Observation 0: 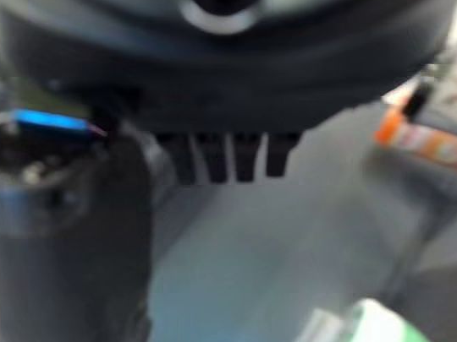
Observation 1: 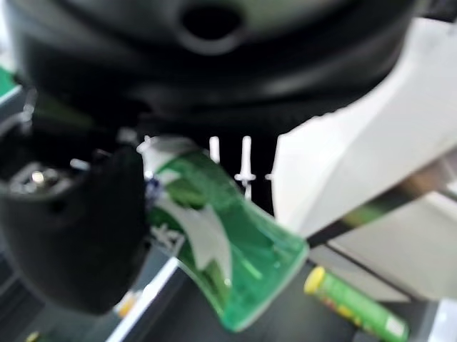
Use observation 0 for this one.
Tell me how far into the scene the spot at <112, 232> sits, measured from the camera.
0.068 m
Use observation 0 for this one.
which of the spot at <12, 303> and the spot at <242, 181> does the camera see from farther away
The spot at <242, 181>
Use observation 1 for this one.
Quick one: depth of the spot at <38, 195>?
0.048 m
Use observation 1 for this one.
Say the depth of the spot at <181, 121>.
0.066 m
